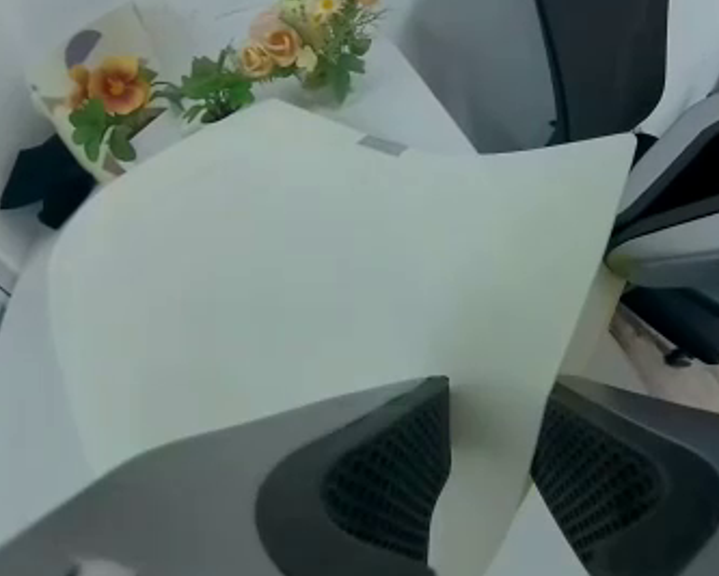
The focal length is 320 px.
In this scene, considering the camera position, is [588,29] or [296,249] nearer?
[296,249]

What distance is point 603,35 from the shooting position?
1.042 ft

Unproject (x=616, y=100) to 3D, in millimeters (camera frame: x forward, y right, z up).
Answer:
(403, 454, 345)

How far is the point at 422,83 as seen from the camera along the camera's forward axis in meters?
0.34

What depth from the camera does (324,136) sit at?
0.23m

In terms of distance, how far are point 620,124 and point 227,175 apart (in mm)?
672

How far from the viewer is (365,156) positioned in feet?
0.66

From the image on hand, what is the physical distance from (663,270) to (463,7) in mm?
583

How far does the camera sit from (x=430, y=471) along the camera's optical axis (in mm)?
105

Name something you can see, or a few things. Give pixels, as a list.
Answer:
- cover (301, 294)

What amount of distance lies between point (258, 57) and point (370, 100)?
5.07 inches

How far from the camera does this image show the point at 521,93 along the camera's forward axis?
0.55 meters

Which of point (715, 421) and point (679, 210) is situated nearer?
point (715, 421)

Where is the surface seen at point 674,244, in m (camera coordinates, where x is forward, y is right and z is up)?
(0.074, 0.102, 0.010)

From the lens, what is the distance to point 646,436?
53 mm

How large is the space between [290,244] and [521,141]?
0.70m

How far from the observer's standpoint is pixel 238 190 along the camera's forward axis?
0.766ft

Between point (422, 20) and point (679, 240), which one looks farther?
point (422, 20)
